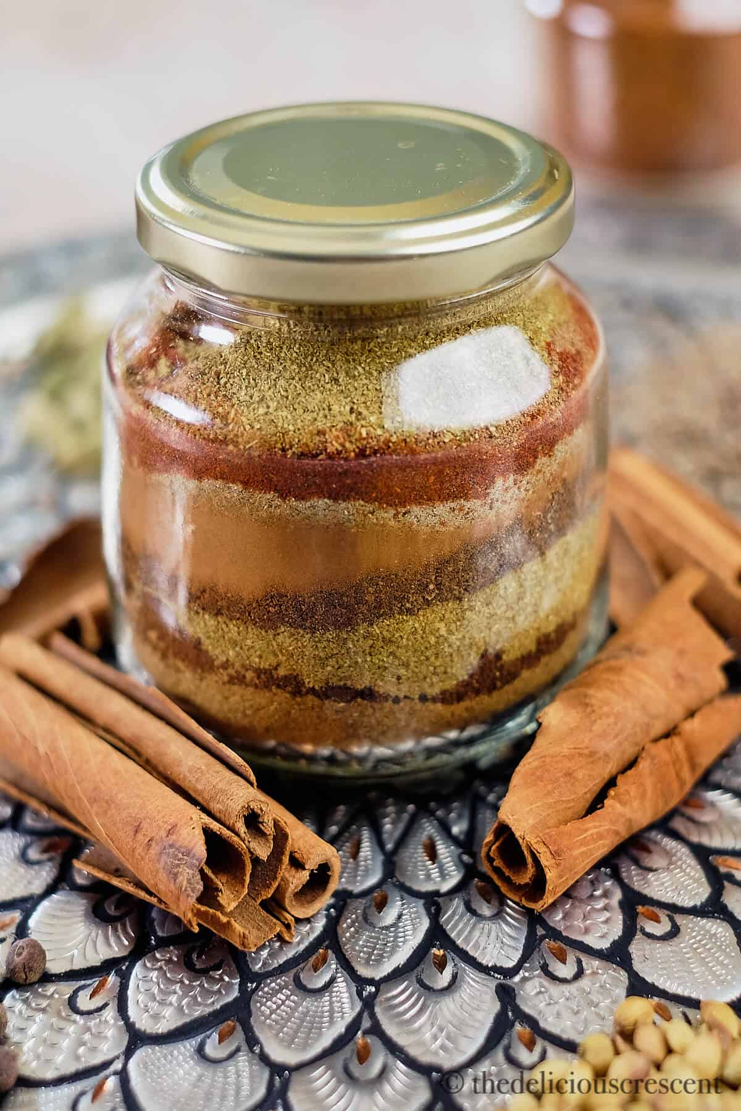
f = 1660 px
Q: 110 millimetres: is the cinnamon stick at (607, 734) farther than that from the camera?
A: yep
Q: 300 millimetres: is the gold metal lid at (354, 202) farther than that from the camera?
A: nope
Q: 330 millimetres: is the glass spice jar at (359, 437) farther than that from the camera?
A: nope
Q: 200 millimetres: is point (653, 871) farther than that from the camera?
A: yep
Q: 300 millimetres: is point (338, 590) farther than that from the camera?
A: nope
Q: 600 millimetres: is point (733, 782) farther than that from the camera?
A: nope
